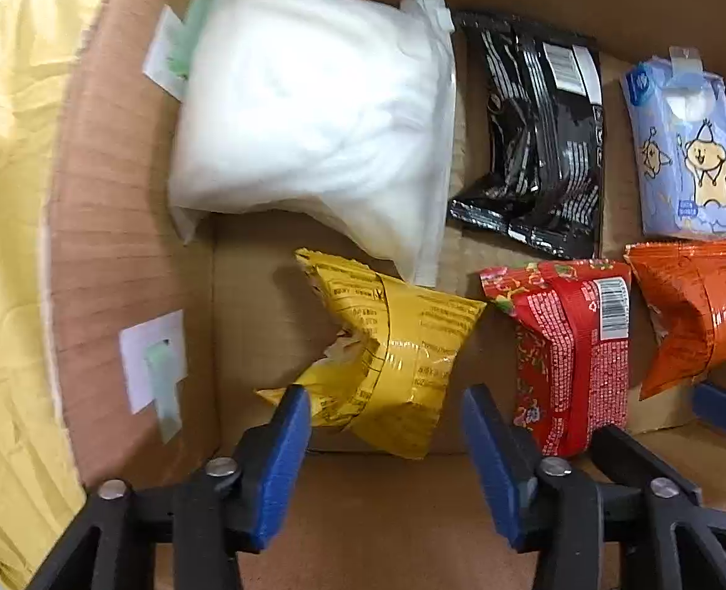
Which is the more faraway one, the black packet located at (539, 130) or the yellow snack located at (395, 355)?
The black packet.
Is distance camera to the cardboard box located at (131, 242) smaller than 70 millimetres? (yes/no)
No.
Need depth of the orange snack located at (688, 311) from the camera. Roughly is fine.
130 millimetres.
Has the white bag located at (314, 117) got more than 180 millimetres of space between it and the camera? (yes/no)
No.
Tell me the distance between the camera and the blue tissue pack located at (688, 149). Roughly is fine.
131 millimetres.
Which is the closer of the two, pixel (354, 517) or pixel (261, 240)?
Pixel (354, 517).
